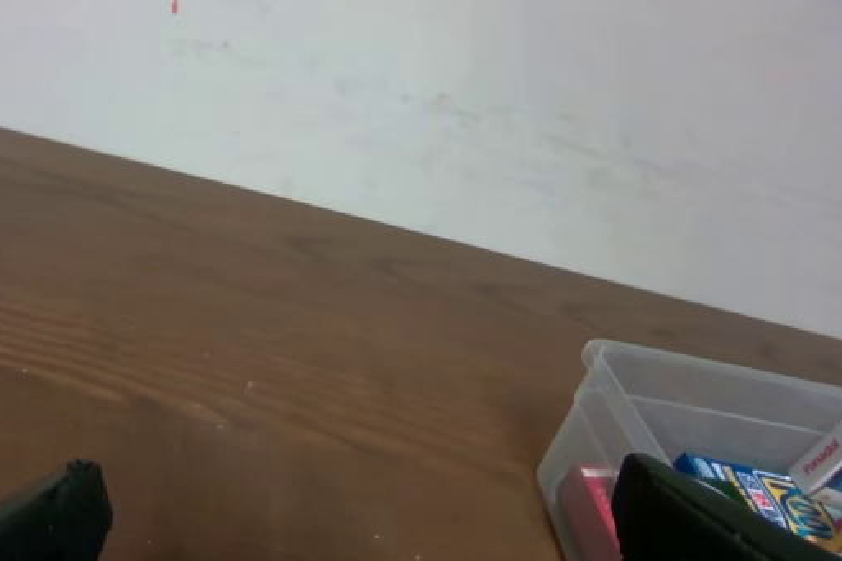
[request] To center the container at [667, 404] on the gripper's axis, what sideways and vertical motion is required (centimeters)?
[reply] 19.6cm right; 13.1cm down
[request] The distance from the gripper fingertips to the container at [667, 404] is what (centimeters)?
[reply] 30.5cm
